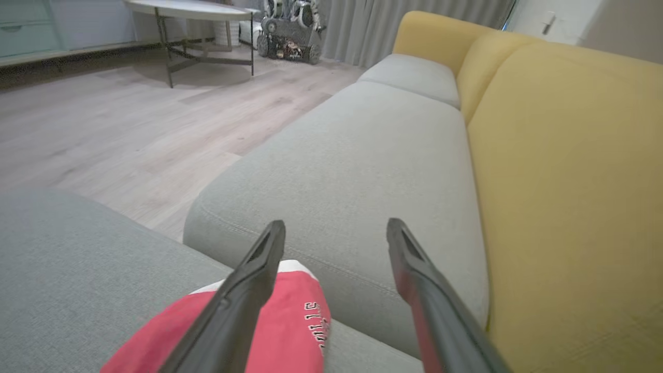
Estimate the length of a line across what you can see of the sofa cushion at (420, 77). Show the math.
Real size ≈ 50.8 cm
Edge pixels: (375, 65), (456, 87)
Size in pixels = √((456 − 375)² + (87 − 65)²) = 84 px
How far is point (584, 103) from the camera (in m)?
0.413
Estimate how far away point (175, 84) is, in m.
1.717
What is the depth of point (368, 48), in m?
3.007
